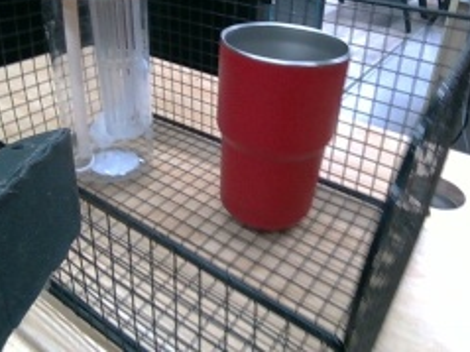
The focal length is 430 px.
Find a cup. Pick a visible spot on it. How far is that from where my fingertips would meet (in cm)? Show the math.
Where the fingertips would meet: pixel (282, 140), depth ≈ 11.2 cm
Cup: pixel (280, 160), depth ≈ 27.2 cm
Ahead = object depth - fingertip depth = 27.2 - 11.2 = 16.0 cm
Right of the fingertips ≈ 1.1 cm
Down from the fingertips ≈ 2.2 cm
Distance = sqrt(ahead^2 + right^2 + down^2) = sqrt(16.0^2 + 1.1^2 + 2.2^2) = 16.2 cm
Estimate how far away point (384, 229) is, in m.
0.128
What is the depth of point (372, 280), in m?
0.134
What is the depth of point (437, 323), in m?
0.259
